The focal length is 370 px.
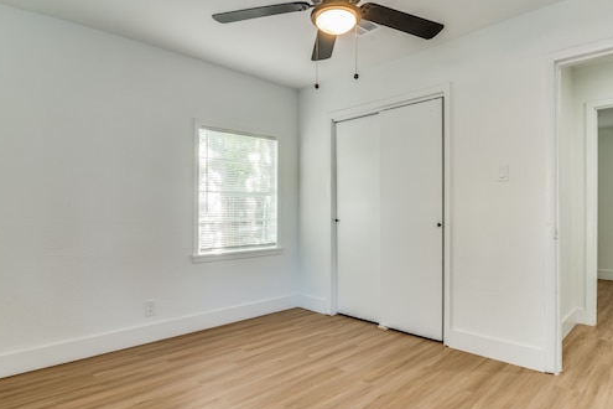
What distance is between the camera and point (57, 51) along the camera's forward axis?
2.89 m

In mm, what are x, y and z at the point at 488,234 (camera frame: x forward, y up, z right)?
(2853, -243, 1450)

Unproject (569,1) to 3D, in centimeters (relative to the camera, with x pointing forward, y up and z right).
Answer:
(248, 139, 180)

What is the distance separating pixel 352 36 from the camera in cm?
306

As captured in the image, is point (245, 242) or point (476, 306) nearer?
point (476, 306)

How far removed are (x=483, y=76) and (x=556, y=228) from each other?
1.30 m

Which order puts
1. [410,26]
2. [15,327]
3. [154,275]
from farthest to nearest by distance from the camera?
1. [154,275]
2. [15,327]
3. [410,26]

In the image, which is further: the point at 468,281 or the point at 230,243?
the point at 230,243

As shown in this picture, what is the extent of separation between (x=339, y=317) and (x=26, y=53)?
356 cm

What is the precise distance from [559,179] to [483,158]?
0.55 meters

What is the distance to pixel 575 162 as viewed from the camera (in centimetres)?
360

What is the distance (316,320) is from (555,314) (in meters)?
2.20

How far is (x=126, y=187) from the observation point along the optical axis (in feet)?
10.5

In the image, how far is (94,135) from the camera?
305 centimetres

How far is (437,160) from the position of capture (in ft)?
10.5

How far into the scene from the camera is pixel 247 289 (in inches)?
156

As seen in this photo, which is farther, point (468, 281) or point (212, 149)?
point (212, 149)

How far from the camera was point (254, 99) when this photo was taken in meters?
4.09

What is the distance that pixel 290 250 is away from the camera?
4389 mm

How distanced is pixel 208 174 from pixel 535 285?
3.00 meters

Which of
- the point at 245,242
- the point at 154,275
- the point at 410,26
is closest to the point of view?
the point at 410,26

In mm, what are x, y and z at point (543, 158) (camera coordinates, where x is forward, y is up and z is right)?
(2578, 332, 1702)

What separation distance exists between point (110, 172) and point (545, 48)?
3.48 meters
